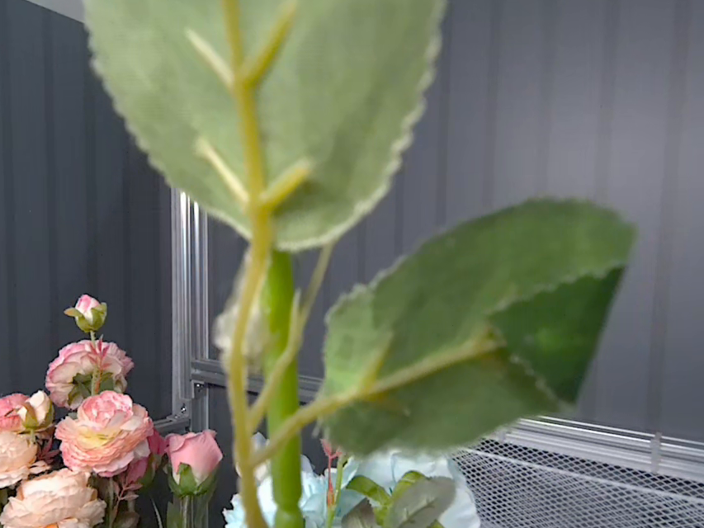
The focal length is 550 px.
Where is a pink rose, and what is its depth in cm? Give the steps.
Pixel: (105, 430)
Edge pixels: (85, 400), (123, 471)
Span in pixels = √((123 − 85)² + (471 − 400)²) = 81 px
Physical span ≈ 6.6 cm
Depth = focal length × physical span / span in pixels = 550 × 6.6 / 81 = 44.8 cm
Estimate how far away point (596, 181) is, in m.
0.552
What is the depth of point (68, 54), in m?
0.758
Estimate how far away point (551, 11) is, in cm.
56.7
